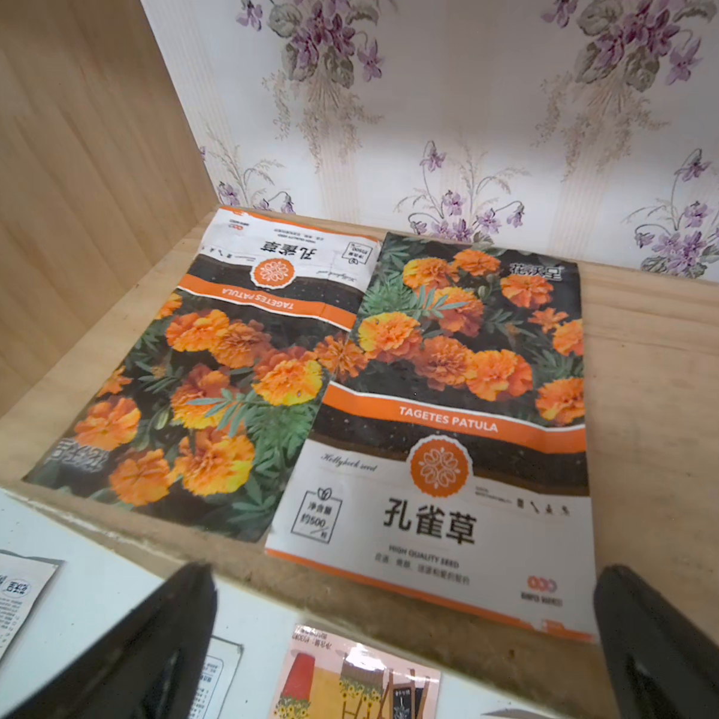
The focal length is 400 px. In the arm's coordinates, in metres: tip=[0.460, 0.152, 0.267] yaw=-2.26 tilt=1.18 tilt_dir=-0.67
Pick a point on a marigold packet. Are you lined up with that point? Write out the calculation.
Marigold packet: pixel (437, 503)
Spot straight below the gripper: (405, 625)
Error right in the image ≈ 0.013 m
Error up in the image ≈ 0.035 m
Image right, in the arm's axes = (cos(yaw), sin(yaw)) = (cos(-2.26), sin(-2.26)) = (-0.636, -0.772)
Image up, in the arm's axes = (-sin(yaw), cos(yaw)) = (0.772, -0.636)
Move = error right · image right + error up · image up = 0.013 · (-0.636, -0.772) + 0.035 · (0.772, -0.636) = (0.019, -0.032) m
Goal = tip + move = (0.460, 0.152) + (0.019, -0.032) = (0.479, 0.120) m
Length of the move = √(0.019² + (-0.032)²) = 0.037 m
Lined up (within 0.02 m)? 0.037 ≥ 0.02, so no
